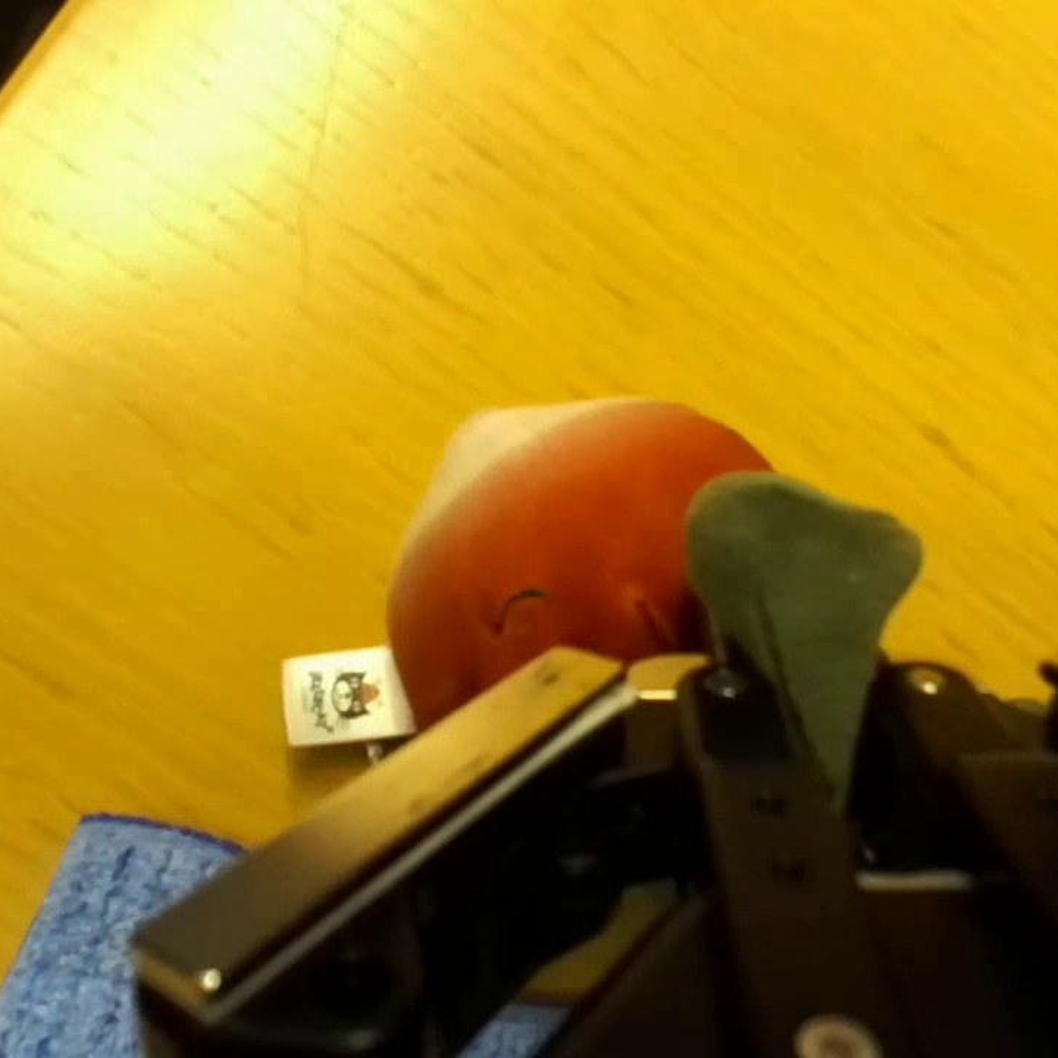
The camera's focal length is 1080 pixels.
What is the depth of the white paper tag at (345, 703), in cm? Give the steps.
Real size ~ 2.0 cm
Edges: (339, 651), (351, 744)
Apparent size = sqrt((351 - 339)**2 + (744 - 651)**2) = 94 px
Distance from the camera = focal length * real size / apparent size = 1080 * 2.0 / 94 = 23.0 cm
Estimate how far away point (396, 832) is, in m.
0.098
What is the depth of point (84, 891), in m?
0.202
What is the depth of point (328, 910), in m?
0.089
